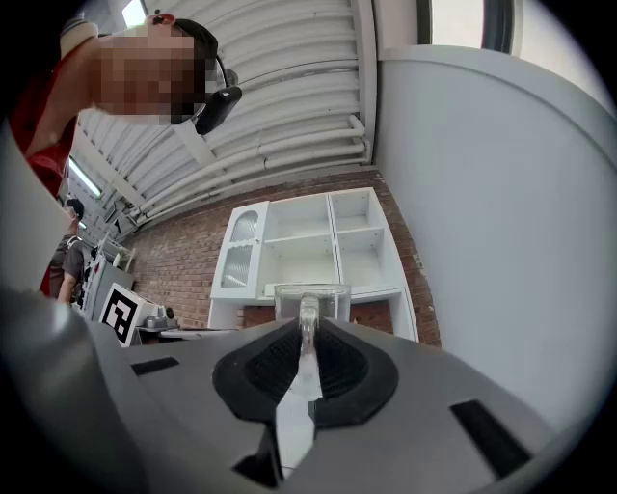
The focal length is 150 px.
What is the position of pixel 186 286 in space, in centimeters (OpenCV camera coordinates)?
(-123.7, 40.2, 117.9)

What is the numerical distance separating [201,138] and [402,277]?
92.23 inches

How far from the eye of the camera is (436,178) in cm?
61.6

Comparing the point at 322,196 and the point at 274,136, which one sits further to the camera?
the point at 274,136

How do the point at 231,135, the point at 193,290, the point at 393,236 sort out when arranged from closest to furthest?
the point at 393,236, the point at 193,290, the point at 231,135

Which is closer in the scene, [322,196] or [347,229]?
[322,196]

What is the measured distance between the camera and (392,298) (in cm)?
66.8

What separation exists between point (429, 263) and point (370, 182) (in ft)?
3.135

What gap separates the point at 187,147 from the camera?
1196 mm

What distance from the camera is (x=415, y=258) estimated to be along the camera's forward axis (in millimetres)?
907

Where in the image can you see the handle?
(308, 338)

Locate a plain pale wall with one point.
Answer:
(501,222)

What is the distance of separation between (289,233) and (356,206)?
0.532 metres

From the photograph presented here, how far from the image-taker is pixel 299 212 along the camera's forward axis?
105.5 cm

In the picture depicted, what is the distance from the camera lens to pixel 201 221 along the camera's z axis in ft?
5.293

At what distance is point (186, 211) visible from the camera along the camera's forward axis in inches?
73.13

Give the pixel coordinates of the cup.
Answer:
(308, 297)

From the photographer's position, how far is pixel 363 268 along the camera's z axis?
88.8 centimetres

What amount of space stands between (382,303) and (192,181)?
2.261 m

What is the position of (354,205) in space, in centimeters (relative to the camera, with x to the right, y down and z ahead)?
(31.8, -29.3, 98.8)
